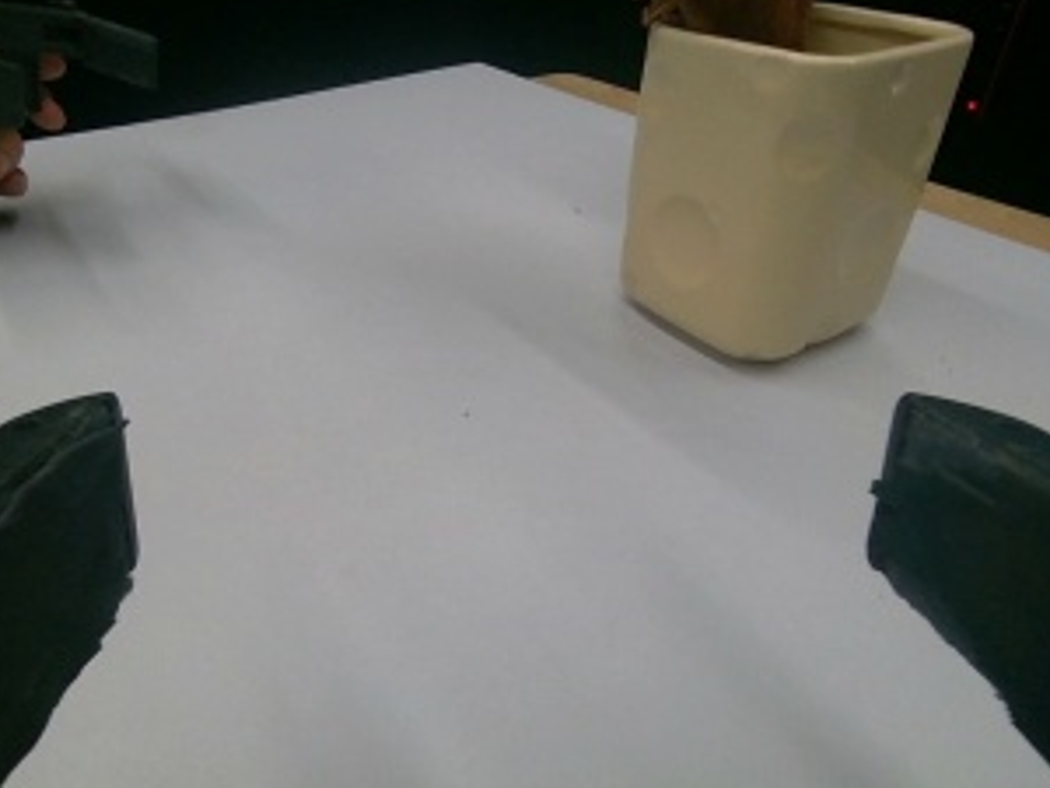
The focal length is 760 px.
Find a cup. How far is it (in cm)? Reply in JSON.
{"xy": [785, 134], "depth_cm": 22.8}
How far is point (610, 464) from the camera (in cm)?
23.9
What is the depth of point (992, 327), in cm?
29.9
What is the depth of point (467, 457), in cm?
24.5
